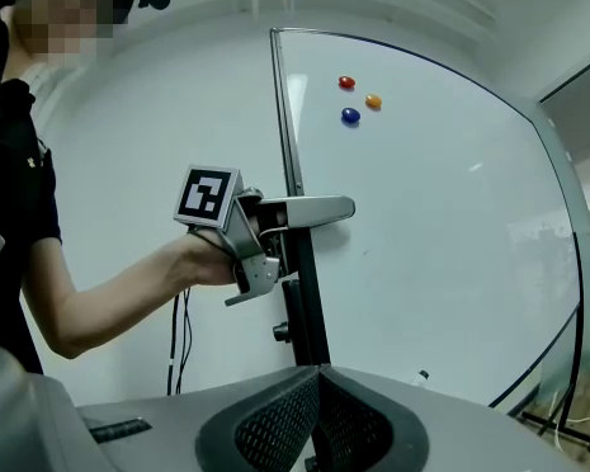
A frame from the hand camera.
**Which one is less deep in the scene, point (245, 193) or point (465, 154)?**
point (245, 193)

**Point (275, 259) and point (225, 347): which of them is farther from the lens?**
point (225, 347)

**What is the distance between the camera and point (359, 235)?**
approx. 22.6 centimeters

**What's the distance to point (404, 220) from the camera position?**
approx. 23.5 centimeters

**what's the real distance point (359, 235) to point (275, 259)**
approx. 10.4 centimeters

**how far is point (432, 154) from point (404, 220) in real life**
approx. 14.9 centimeters

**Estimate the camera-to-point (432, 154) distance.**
approx. 27.1 centimeters

